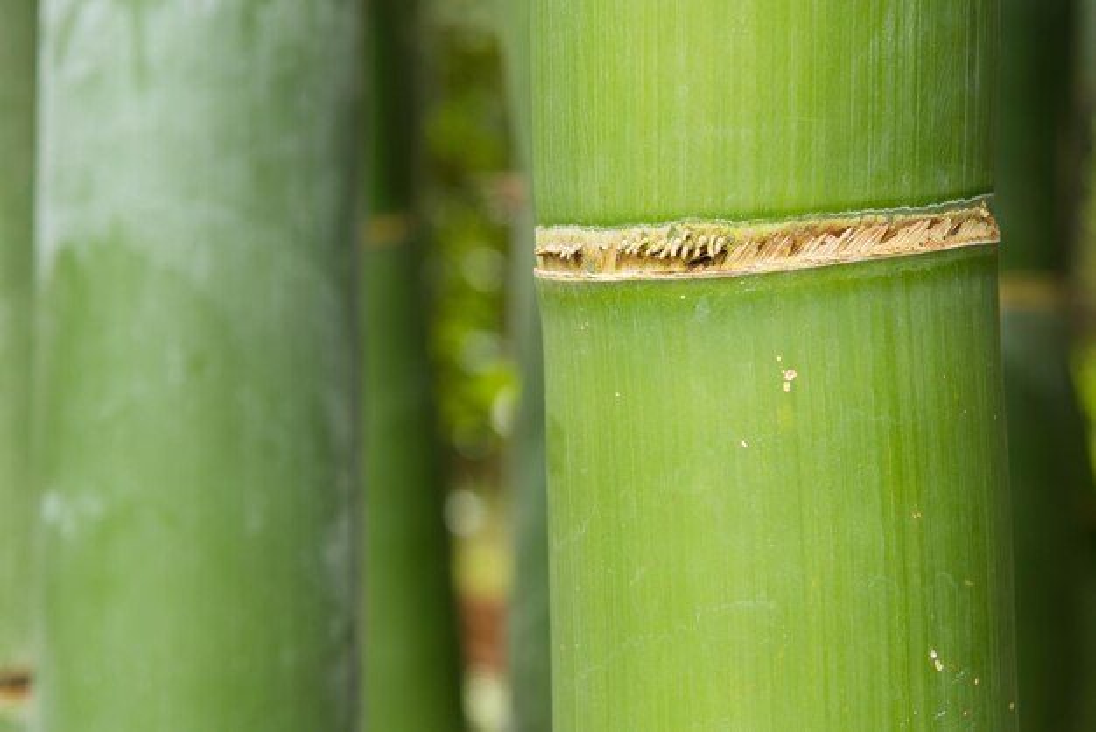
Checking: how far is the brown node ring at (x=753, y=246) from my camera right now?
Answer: 53.3 cm
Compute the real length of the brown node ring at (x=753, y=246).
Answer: 11.0 cm
